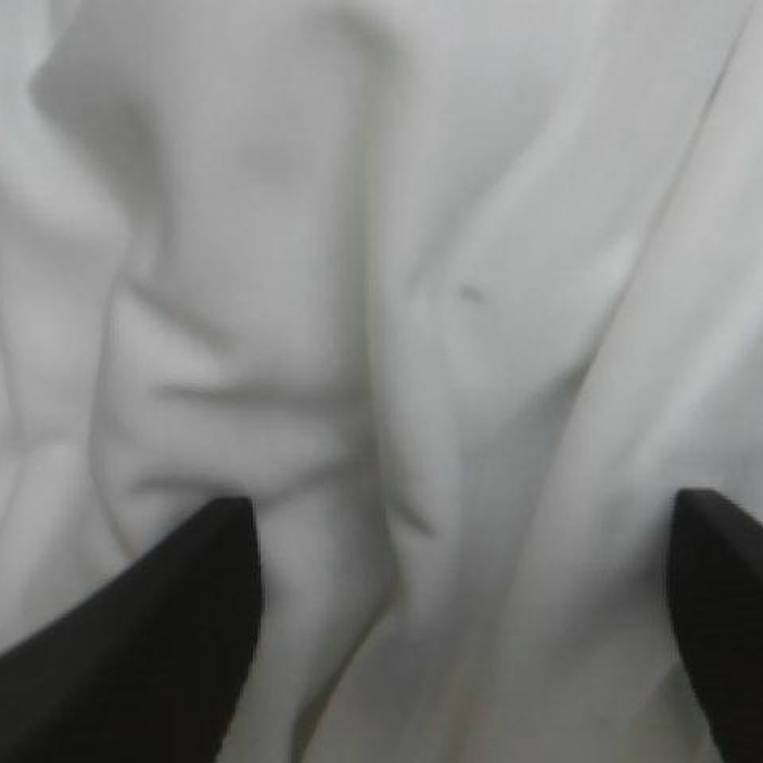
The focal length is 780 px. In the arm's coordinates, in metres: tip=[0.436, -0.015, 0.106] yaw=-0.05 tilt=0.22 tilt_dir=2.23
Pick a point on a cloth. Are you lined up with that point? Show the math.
Cloth: at (444, 278)
Going straight down, the gripper lands at: (469, 545)
Error right in the picture ≈ -0.003 m
Error up in the picture ≈ 0.042 m
Picture right, in the arm's axes = (cos(yaw), sin(yaw)) = (cos(-0.05), sin(-0.05)) = (0.999, -0.050)
Picture up, in the arm's axes = (-sin(yaw), cos(yaw)) = (0.050, 0.999)
Move = error right · picture right + error up · picture up = -0.003 · (0.999, -0.050) + 0.042 · (0.050, 0.999) = (-0.001, 0.042) m
Target = tip + move = (0.436, -0.015) + (-0.001, 0.042) = (0.435, 0.027) m
Length of the move = √((-0.001)² + 0.042²) = 0.042 m
Lined up (within 0.02 m)? 0.042 ≥ 0.02, so no
